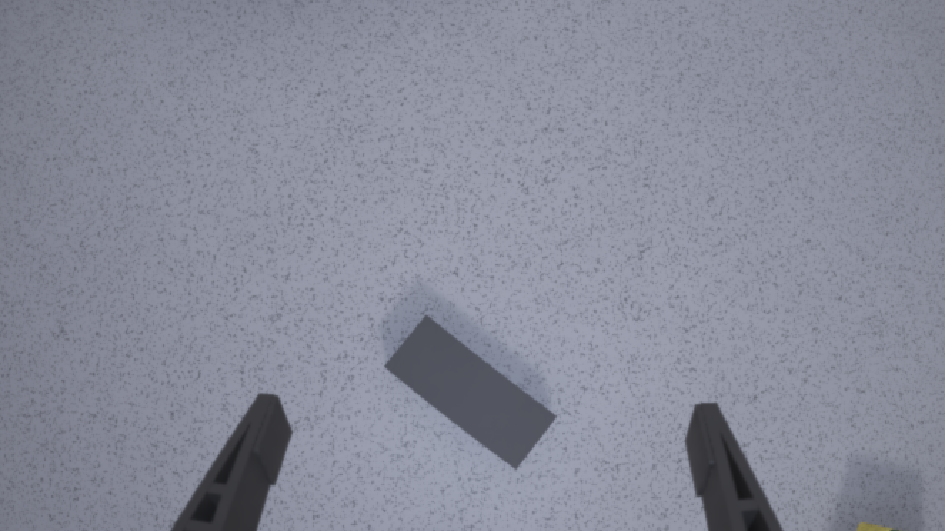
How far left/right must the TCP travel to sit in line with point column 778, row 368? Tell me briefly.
Estimate: 14 centimetres to the right.
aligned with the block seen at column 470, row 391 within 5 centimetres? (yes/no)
No.
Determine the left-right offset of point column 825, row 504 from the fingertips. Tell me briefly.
17 centimetres to the right, approximately.
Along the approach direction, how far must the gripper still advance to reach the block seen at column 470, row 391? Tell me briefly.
About 10 centimetres, forward only.
